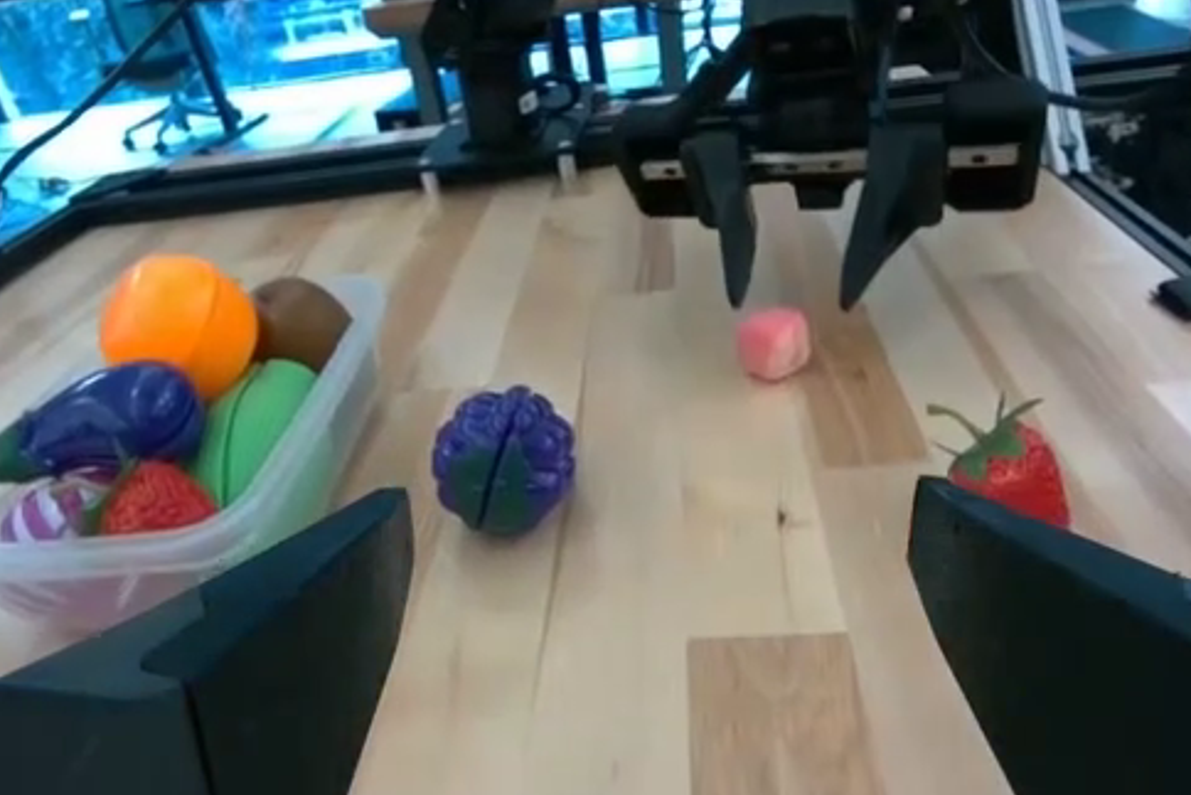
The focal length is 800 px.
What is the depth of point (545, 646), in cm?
24.2
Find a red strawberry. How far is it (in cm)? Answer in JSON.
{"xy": [156, 503], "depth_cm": 23.7}
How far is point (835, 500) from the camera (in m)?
0.277
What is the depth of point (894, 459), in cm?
28.9
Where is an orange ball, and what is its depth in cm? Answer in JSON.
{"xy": [175, 311], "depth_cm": 28.0}
